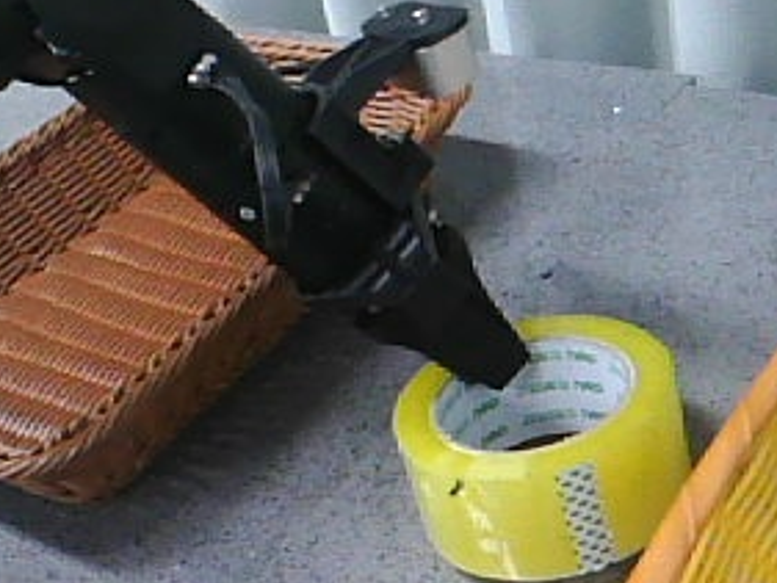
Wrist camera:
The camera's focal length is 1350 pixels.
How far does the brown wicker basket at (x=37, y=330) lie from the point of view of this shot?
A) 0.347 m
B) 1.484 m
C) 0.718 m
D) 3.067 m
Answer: C)
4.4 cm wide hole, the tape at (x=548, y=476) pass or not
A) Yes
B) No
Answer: B)
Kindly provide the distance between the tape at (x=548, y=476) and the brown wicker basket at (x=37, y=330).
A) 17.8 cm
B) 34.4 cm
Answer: B)
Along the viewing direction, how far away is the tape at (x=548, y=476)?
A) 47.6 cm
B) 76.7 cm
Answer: A)
